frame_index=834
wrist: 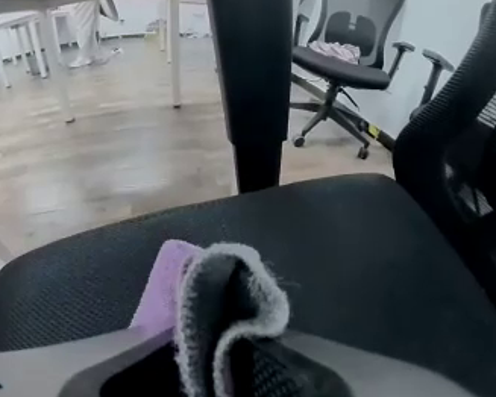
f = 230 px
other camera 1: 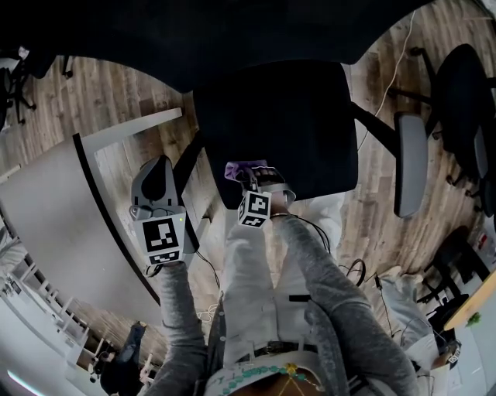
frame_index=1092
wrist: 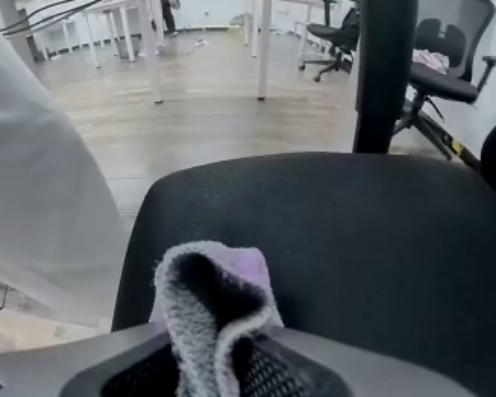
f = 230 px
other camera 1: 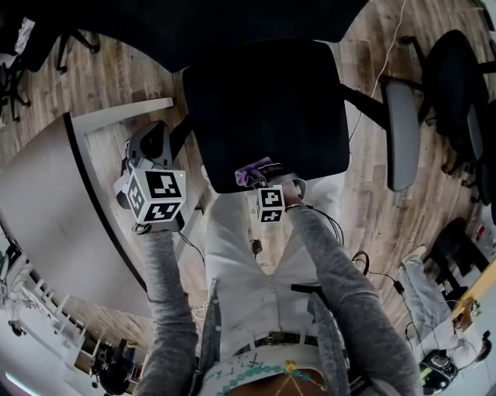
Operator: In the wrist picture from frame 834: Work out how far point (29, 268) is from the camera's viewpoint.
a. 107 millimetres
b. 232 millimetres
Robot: a
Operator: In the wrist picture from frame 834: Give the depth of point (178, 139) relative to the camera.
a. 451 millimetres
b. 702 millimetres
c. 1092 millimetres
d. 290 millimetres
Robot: c
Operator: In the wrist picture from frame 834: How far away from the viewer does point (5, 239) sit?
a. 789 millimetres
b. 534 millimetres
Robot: b
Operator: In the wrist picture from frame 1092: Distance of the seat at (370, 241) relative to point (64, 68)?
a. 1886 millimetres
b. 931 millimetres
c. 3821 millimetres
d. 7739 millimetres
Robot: c
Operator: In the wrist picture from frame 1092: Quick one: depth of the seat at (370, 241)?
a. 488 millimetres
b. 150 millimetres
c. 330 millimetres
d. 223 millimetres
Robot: b
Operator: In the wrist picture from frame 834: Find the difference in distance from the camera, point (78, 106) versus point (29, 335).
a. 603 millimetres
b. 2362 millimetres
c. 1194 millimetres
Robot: c
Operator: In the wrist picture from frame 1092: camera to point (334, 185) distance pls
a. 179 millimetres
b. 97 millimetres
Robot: a
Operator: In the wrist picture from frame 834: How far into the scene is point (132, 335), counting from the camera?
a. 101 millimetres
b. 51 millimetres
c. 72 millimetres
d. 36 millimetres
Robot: c
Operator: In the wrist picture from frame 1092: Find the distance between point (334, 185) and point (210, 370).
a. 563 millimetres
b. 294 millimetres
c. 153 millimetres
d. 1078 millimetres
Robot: c
